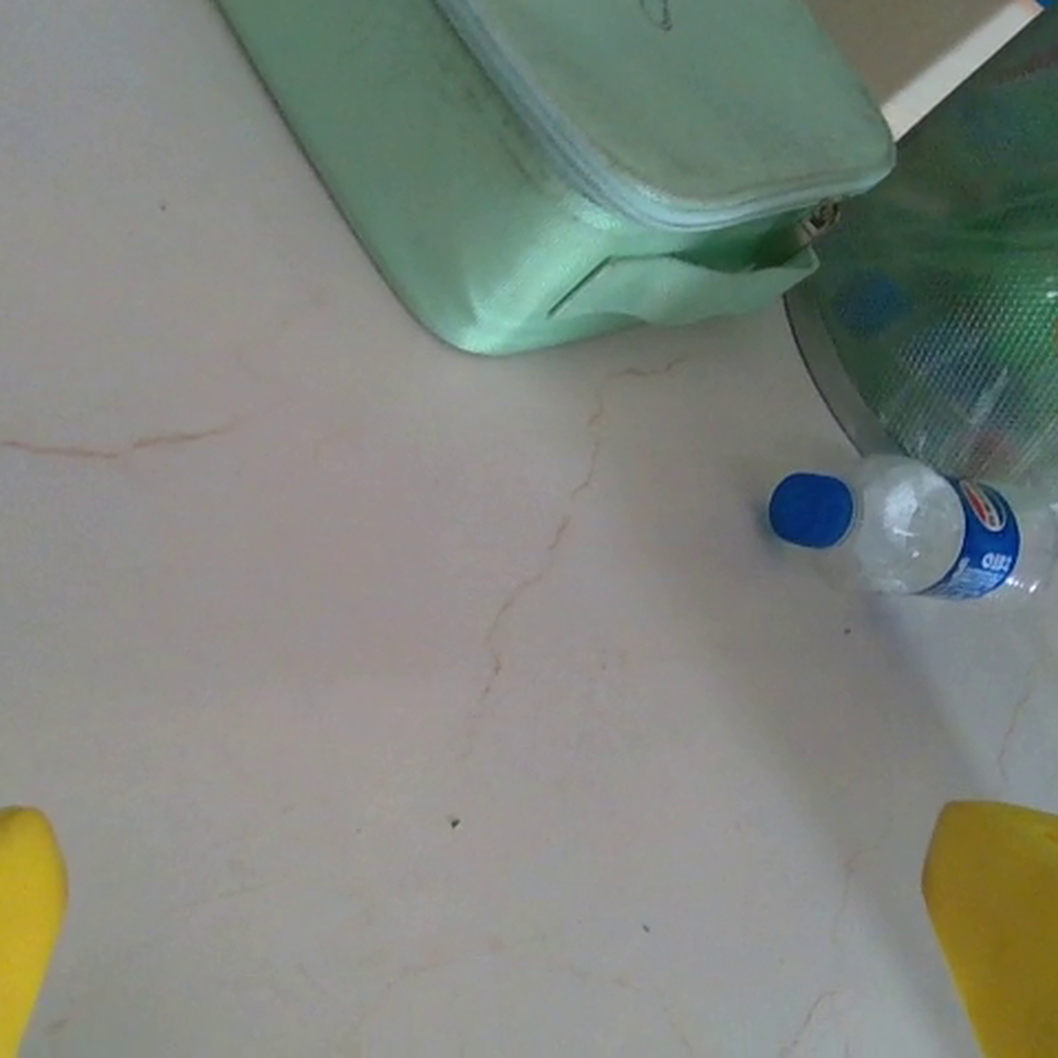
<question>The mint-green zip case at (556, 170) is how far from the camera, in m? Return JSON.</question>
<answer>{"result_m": 0.252}</answer>
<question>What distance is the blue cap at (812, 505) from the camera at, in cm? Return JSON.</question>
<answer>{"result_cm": 34.6}</answer>
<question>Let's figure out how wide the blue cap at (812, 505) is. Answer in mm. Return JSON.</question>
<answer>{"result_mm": 32}</answer>
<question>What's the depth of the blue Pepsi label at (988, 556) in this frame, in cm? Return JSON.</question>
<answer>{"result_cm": 37.0}</answer>
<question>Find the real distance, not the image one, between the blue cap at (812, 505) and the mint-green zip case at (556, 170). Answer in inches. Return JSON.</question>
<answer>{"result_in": 6.9}</answer>
